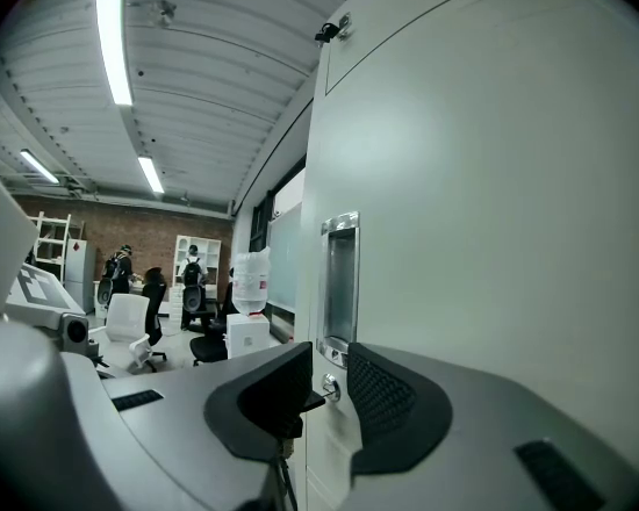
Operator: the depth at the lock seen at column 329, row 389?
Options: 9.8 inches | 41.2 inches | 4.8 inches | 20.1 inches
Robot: 4.8 inches
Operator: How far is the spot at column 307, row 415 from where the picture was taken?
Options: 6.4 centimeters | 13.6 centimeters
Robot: 13.6 centimeters
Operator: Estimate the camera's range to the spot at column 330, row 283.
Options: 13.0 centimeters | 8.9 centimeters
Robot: 13.0 centimeters
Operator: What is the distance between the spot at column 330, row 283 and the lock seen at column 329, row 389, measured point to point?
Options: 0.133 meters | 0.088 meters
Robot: 0.088 meters
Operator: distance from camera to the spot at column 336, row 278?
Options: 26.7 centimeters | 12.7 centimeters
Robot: 12.7 centimeters
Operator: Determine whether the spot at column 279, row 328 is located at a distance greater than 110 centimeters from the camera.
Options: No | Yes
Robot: Yes
